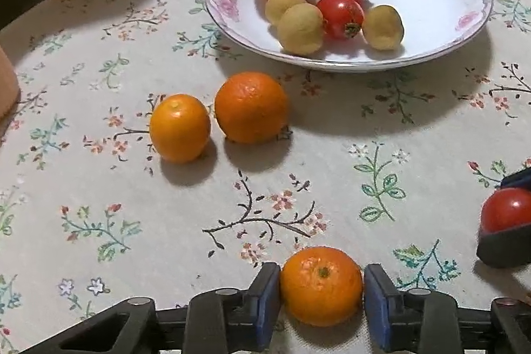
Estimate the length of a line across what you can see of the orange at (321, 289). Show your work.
True size ≈ 3.1 cm
Endpoints: (321, 246), (321, 327)
Apparent size = 327 - 246 = 81 px
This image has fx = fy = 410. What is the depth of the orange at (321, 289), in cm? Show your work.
Depth = focal length × true size / apparent size = 410 × 3.1 / 81 = 15.7 cm
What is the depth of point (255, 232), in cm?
18.2
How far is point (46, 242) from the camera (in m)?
0.177
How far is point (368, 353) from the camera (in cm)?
15.3
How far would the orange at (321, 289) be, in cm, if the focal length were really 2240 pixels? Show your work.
Depth = focal length × true size / apparent size = 2240 × 3.1 / 81 = 85.7 cm
